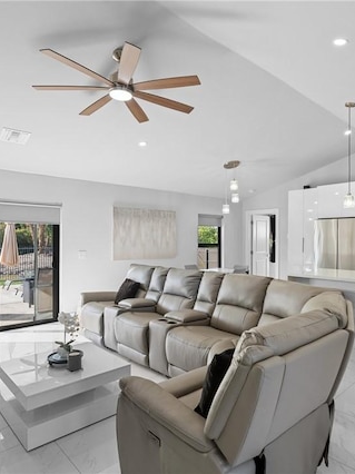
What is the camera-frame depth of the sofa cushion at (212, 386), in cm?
161.2
